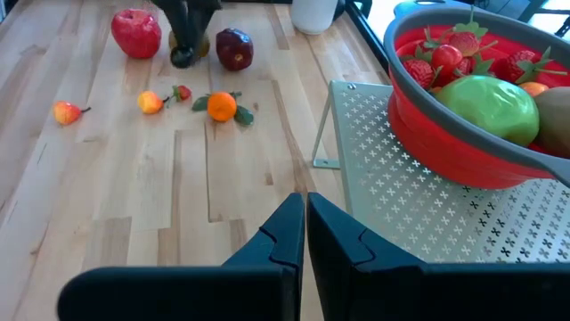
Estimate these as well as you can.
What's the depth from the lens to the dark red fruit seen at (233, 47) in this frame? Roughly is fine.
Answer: 0.49 meters
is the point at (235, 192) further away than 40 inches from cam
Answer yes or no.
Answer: no
